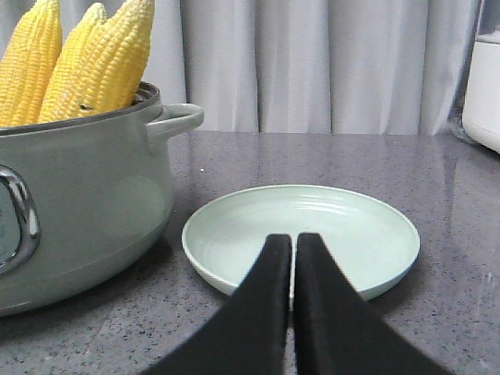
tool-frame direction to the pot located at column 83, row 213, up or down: down
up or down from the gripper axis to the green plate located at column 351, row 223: down
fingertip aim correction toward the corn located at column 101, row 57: 0.132 m to the left, then 0.018 m up
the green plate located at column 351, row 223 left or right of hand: right
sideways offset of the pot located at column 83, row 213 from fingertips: 0.136 m to the left
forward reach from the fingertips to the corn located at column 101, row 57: 0.222 m
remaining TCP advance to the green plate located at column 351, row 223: 0.278 m
